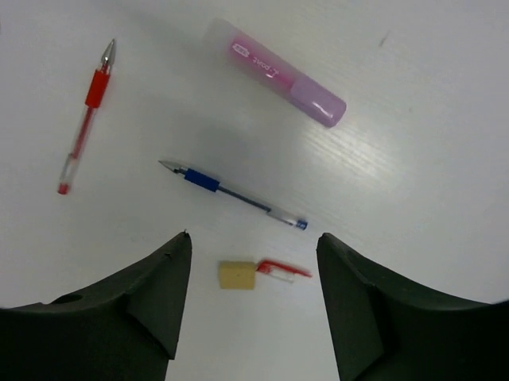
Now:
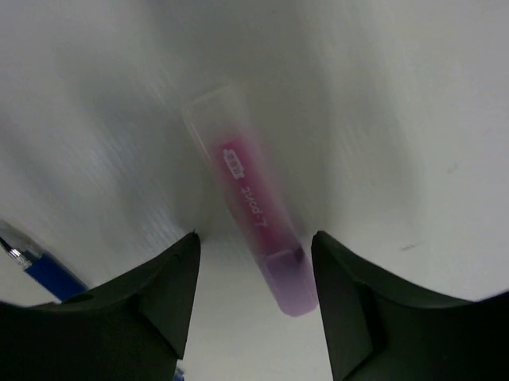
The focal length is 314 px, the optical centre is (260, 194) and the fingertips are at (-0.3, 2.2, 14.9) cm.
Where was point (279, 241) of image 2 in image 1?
[292, 77]
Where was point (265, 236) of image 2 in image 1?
[280, 79]
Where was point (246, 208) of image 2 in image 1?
[260, 69]
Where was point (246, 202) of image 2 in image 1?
[259, 65]
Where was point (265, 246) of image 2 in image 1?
[284, 84]
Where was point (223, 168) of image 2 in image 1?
[236, 55]
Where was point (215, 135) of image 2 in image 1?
[225, 40]
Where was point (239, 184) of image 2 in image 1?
[250, 58]
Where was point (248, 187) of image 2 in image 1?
[255, 57]
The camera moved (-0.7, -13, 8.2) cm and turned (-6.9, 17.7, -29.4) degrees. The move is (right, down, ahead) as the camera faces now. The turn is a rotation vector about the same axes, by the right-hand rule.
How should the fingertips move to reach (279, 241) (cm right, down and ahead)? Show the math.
Match in image 1: (292, 77)
Lens distortion: small
Corrected for the turn = (292, 77) rotated by (6.9, -17.7, 29.4) degrees = (263, 43)
Shift in y = 43 - 241 = -198 px
Pixels from centre = 43 - 194 = -151 px
Depth = (focal length × move down - pixels from centre × move ahead) / shift = (314 × (-13) - (-151) × 8.2) / (-198) = (-4082 - (-1238.2)) / (-198) = -2843.8 / (-198) = 14.4 cm
Right of the camera = (x - centre x) × depth / focal length = (279 - 260) × 14.4 / 314 = 0.9 cm
Down from the camera = (y - centre y) × depth / focal length = (241 - 194) × 14.4 / 314 = 2.2 cm
Offset = (right, down, depth) - fingertips = (0.9, 2.2, 14.4) - (-0.3, 2.2, 14.9) = (1.2, 0.0, -0.5) cm
Between the fingers? yes
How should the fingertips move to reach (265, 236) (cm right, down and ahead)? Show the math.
Match in image 1: (280, 79)
Lens distortion: small
Corrected for the turn = (280, 79) rotated by (6.9, -17.7, 29.4) degrees = (252, 37)
Shift in y = 37 - 236 = -199 px
Pixels from centre = 37 - 194 = -157 px
Depth = (focal length × move down - pixels from centre × move ahead) / shift = (314 × (-13) - (-157) × 8.2) / (-199) = (-4082 - (-1287.4)) / (-199) = -2794.6 / (-199) = 14.0 cm
Right of the camera = (x - centre x) × depth / focal length = (265 - 260) × 14.0 / 314 = 0.2 cm
Down from the camera = (y - centre y) × depth / focal length = (236 - 194) × 14.0 / 314 = 1.9 cm
Offset = (right, down, depth) - fingertips = (0.2, 1.9, 14.0) - (-0.3, 2.2, 14.9) = (0.5, -0.3, -0.9) cm
Between the fingers? yes
